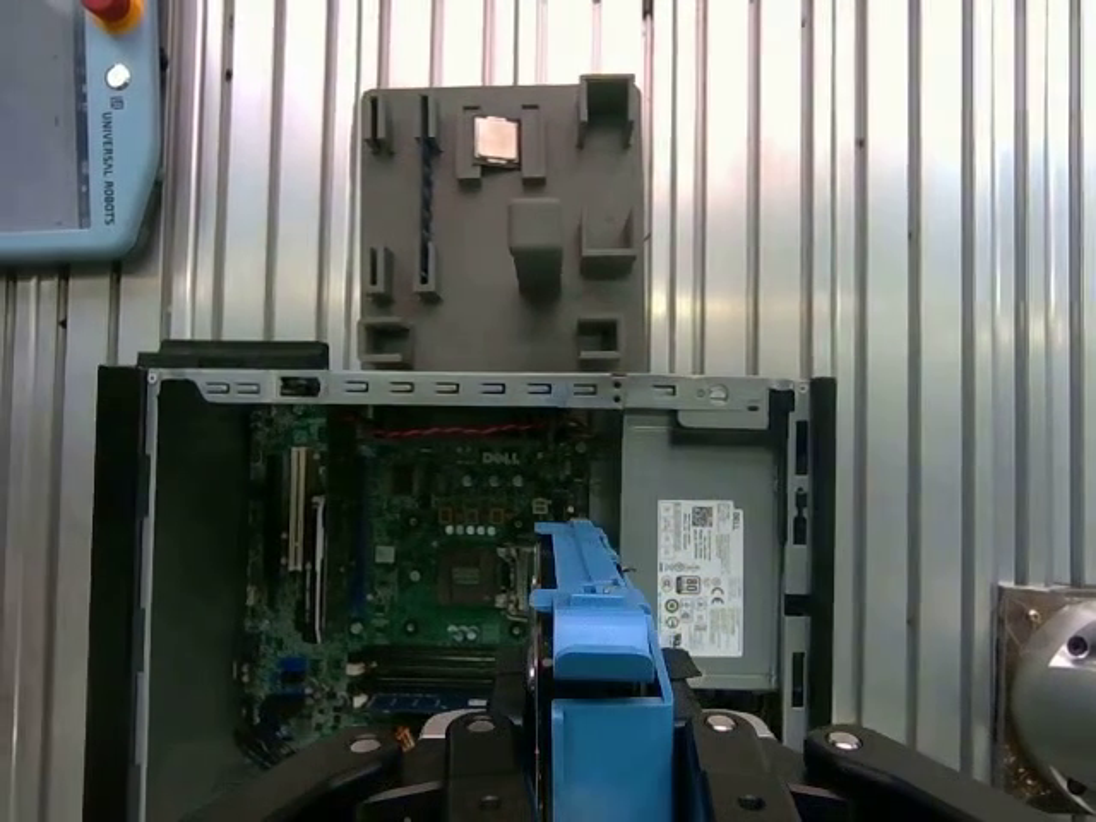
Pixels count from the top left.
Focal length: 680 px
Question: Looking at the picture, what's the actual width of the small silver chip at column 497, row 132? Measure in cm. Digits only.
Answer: 3.1

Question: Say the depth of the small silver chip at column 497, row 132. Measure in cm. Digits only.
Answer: 49.0

